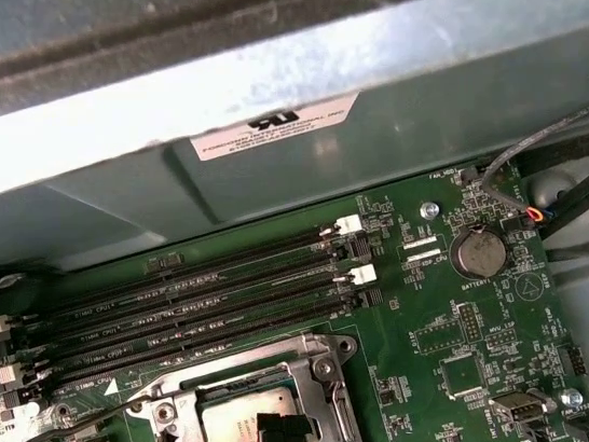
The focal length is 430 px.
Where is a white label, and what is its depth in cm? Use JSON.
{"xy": [289, 123], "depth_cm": 7.9}
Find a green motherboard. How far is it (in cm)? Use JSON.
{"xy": [409, 287], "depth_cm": 18.6}
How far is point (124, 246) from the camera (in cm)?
18.4
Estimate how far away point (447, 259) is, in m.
0.186
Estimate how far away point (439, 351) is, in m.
0.184
